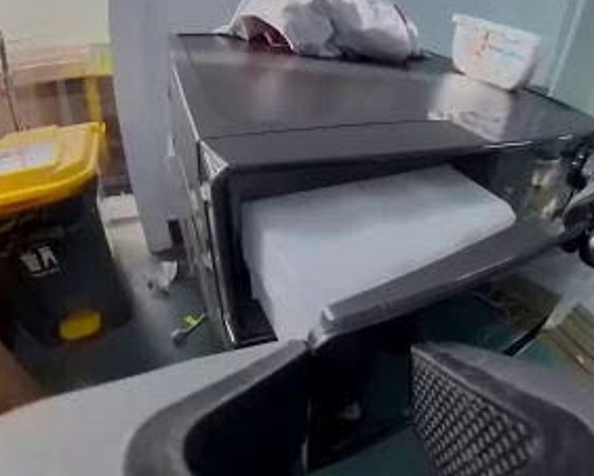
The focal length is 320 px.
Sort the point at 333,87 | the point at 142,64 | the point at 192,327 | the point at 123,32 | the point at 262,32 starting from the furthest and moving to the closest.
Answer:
the point at 192,327
the point at 142,64
the point at 123,32
the point at 262,32
the point at 333,87

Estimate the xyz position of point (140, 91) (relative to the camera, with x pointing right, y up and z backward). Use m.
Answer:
(-0.471, 0.408, -0.839)

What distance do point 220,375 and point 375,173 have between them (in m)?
0.143

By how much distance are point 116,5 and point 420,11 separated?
102.8 cm

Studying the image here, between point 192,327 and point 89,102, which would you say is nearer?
point 192,327

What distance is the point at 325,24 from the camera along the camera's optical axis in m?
0.365

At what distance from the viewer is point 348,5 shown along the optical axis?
14.41 inches

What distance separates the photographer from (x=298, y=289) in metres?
0.137

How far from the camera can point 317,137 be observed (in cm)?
18.2

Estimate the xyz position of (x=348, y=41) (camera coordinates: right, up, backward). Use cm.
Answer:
(6.6, 27.5, -38.7)

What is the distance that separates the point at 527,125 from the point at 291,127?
253mm

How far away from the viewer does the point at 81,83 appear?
1191 millimetres

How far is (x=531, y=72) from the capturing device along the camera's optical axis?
1.214 feet

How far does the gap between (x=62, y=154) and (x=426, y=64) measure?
2.628ft

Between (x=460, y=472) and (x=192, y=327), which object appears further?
(x=192, y=327)

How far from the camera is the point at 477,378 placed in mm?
79

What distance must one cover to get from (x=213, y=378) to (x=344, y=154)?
124 millimetres

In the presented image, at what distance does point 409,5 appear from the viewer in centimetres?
92.3

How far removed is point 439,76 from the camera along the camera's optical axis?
1.267ft

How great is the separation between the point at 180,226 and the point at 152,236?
0.110 meters

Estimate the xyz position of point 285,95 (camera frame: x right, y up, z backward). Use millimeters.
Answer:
(-12, 112, -238)

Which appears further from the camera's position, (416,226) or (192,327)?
(192,327)

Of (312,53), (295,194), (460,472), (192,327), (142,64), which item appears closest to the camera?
(460,472)
